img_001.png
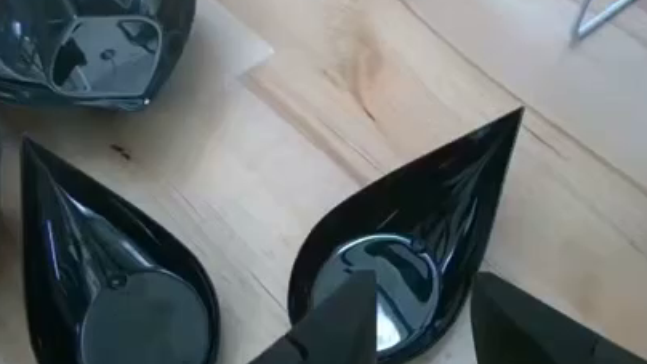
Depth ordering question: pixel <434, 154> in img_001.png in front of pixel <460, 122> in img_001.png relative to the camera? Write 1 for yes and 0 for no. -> 1
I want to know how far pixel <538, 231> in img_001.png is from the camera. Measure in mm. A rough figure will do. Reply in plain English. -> It's roughly 167 millimeters from the lens.
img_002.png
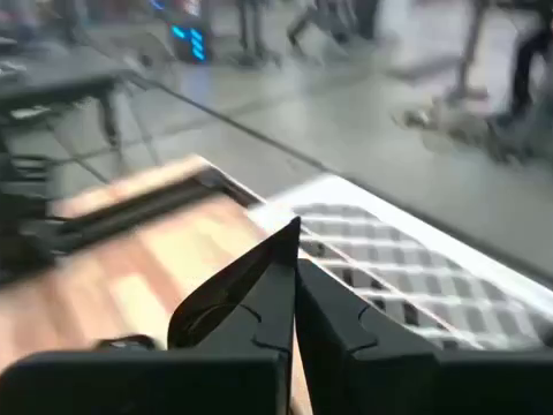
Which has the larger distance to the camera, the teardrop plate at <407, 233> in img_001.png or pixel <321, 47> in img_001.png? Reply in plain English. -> Pixel <321, 47> in img_001.png is further away.
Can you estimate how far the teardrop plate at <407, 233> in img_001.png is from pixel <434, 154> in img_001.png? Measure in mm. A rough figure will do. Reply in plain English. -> Roughly 27 millimeters in a straight line.
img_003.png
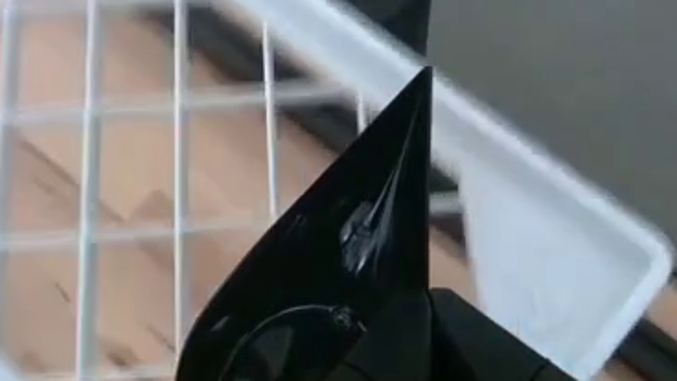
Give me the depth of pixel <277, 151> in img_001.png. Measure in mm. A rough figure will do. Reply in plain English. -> Around 198 millimeters.
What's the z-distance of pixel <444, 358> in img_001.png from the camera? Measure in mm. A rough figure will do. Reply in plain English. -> That's 148 millimeters.
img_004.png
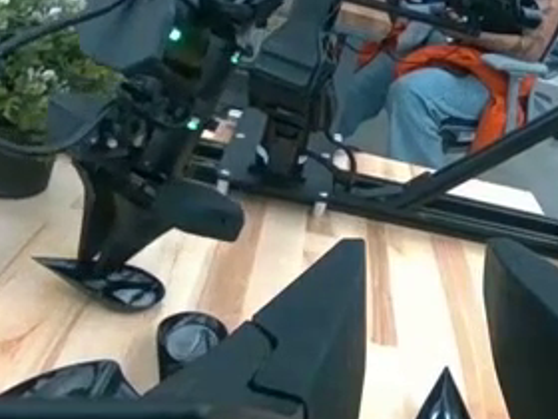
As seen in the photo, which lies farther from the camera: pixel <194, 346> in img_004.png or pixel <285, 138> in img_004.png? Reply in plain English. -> Pixel <285, 138> in img_004.png lies farther out.
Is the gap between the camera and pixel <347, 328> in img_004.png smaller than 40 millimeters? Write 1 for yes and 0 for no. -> 0
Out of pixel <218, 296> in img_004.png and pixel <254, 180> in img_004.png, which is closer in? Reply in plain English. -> Pixel <218, 296> in img_004.png, it seems.
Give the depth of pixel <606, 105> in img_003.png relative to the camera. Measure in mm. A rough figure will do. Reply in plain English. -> 1159 millimeters from the camera.
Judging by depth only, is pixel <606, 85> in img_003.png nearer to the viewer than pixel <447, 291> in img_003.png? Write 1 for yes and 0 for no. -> 0
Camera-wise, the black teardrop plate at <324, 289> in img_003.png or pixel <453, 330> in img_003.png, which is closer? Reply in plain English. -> Pixel <453, 330> in img_003.png is in front.
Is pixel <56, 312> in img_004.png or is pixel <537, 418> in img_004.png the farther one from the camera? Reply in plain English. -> Farther: pixel <56, 312> in img_004.png
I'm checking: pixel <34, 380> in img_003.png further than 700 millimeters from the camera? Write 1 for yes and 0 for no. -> 0
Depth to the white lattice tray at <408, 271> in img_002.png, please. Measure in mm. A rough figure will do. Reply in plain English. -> Looks like 354 millimeters.
